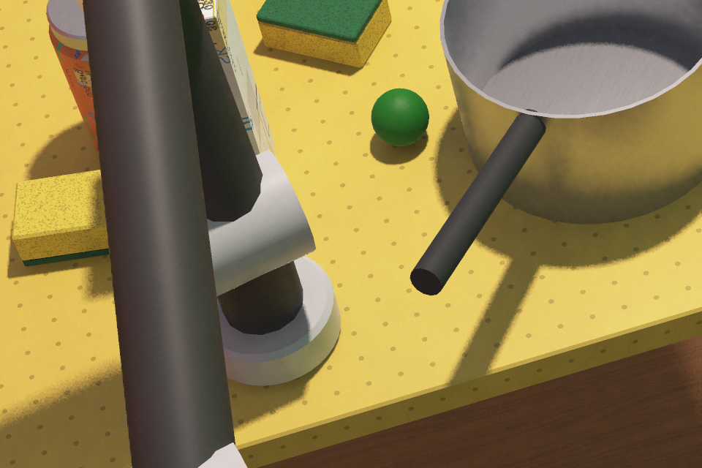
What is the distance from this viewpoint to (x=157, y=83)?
4.189 ft

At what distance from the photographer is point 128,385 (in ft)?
3.981

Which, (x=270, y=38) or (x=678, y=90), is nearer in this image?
(x=678, y=90)

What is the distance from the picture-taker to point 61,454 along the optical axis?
153.8 cm

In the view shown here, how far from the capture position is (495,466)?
8.427 ft

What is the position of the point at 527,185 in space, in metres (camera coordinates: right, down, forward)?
(0.124, -0.034, 1.571)

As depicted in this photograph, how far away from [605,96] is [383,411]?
306 millimetres

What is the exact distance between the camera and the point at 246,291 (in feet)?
4.892

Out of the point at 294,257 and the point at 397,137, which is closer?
the point at 294,257

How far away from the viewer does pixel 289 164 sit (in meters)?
1.671

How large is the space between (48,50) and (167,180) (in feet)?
1.899

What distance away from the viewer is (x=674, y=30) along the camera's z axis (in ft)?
5.471

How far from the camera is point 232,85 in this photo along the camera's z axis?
1.543 metres

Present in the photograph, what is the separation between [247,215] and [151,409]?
10.89 inches

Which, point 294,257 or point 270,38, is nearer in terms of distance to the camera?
point 294,257

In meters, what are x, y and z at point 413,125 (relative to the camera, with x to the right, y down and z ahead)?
(0.046, -0.079, 1.634)

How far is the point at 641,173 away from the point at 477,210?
0.534 feet
